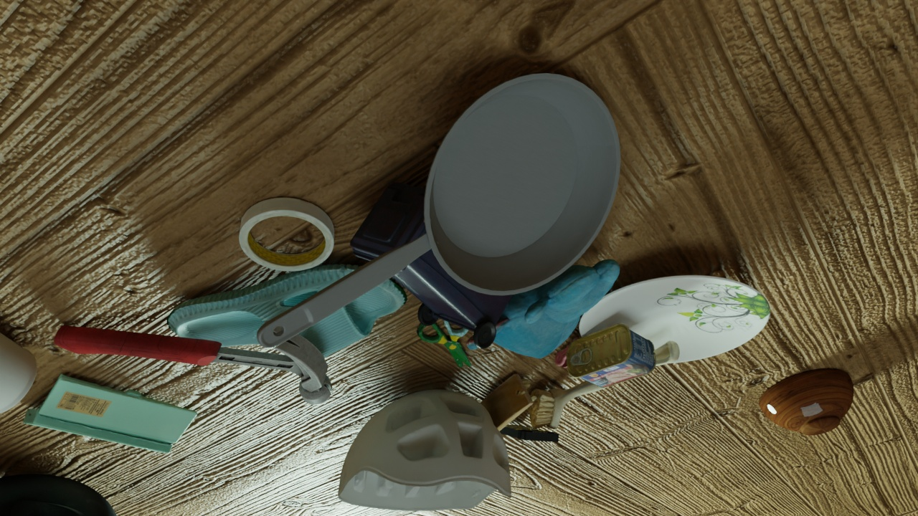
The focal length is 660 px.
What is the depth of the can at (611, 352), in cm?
85.0
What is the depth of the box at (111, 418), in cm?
90.6
